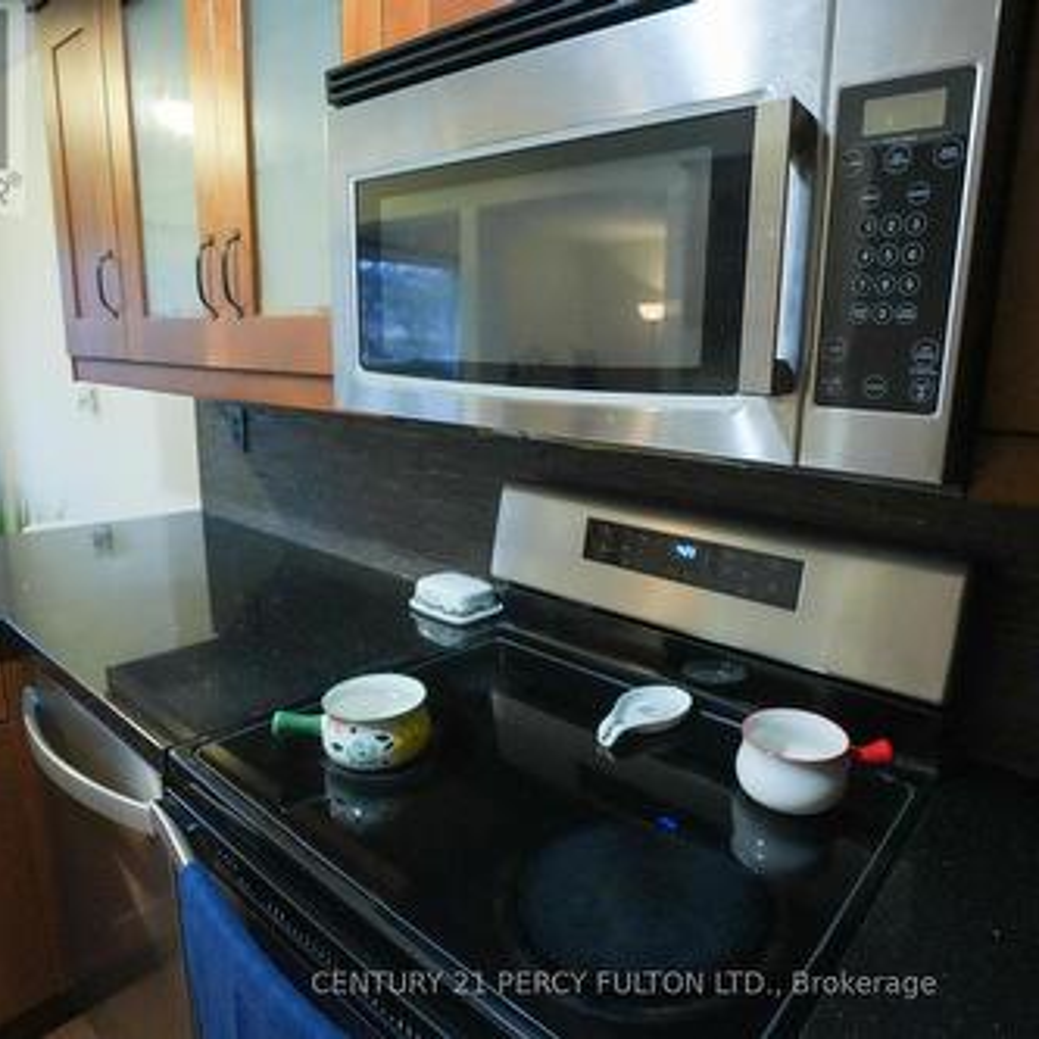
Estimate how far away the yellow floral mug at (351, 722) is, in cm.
75.0
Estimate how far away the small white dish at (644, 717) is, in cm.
84.2
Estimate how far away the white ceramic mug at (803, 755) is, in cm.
70.1
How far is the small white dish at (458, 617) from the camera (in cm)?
115.7
